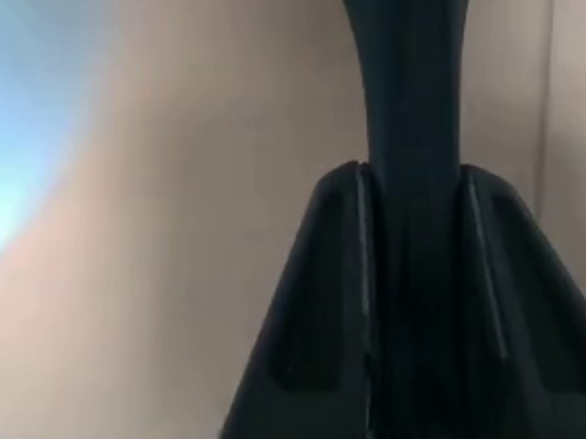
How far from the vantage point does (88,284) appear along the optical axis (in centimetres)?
18.3

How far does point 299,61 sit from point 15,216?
0.285 ft

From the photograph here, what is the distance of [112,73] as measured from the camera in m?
0.194

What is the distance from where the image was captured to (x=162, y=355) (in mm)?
176

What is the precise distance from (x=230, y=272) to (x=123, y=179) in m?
0.039

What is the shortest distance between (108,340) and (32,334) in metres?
0.020

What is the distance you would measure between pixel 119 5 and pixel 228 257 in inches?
3.15

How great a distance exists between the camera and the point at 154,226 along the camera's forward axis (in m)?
0.185

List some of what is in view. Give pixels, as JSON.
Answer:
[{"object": "black utensil", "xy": [398, 1]}]

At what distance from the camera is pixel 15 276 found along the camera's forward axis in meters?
0.185

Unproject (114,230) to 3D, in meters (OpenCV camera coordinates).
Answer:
(-0.046, 0.003, 0.185)

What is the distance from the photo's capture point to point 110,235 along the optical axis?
185mm

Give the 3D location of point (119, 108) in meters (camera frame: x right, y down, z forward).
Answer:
(-0.047, -0.031, 0.192)

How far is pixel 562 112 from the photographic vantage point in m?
0.179

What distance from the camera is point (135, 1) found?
198 millimetres
